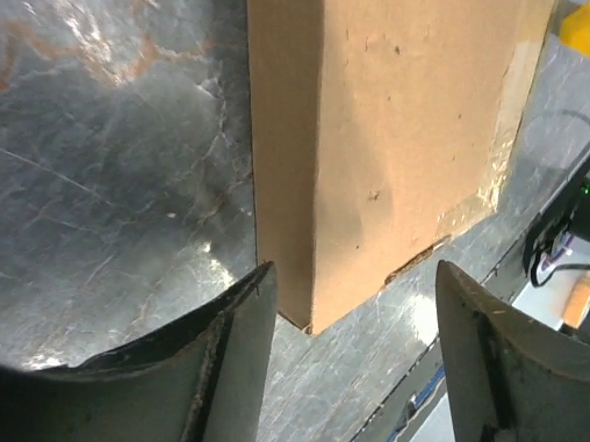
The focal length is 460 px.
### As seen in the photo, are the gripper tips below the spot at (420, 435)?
no

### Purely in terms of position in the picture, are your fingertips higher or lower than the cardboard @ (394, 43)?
lower

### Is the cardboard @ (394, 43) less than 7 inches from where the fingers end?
yes

